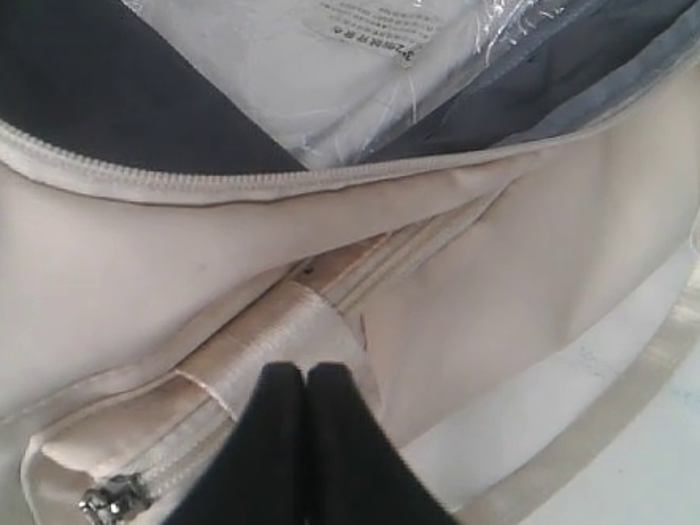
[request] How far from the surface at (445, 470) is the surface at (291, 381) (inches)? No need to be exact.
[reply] Roughly 9 in.
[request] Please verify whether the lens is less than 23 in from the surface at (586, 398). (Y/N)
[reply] Y
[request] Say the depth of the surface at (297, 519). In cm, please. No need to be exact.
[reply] About 8 cm.
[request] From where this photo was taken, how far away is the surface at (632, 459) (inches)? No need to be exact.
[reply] Somewhere near 13 in.
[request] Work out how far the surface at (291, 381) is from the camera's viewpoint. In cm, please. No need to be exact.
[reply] 11 cm, roughly.
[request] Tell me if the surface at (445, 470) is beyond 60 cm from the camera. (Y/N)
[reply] N
